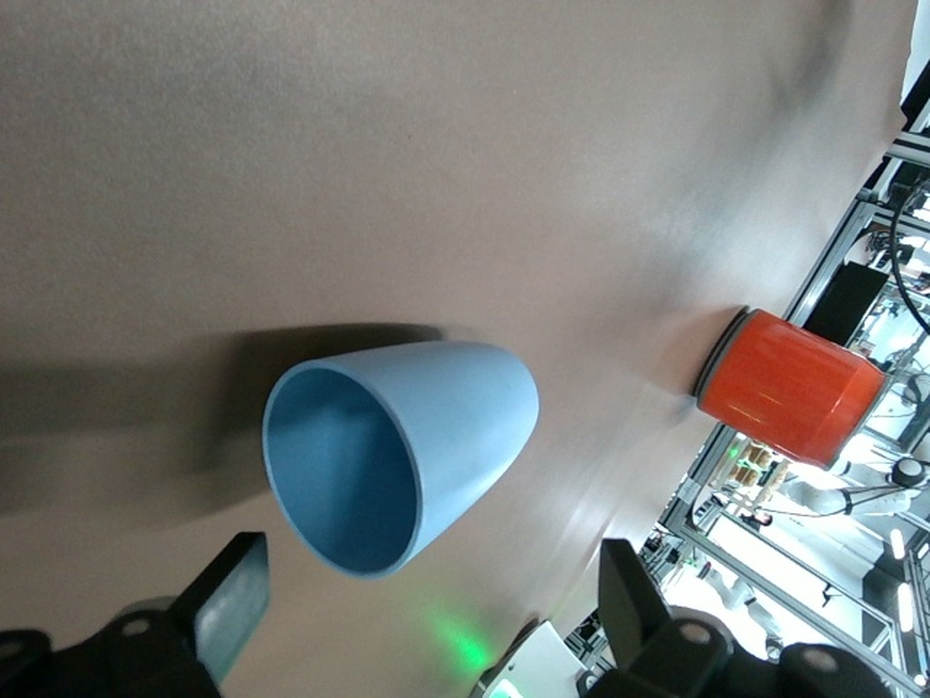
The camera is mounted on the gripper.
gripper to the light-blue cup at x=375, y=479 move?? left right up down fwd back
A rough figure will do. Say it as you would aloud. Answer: three centimetres to the left, then zero centimetres up, then seven centimetres forward
